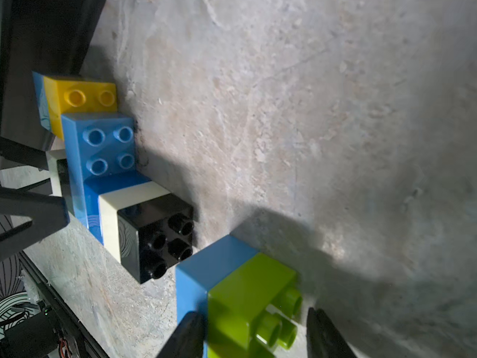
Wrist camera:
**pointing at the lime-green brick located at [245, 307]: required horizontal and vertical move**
left: 0.2 cm, up: 1.5 cm

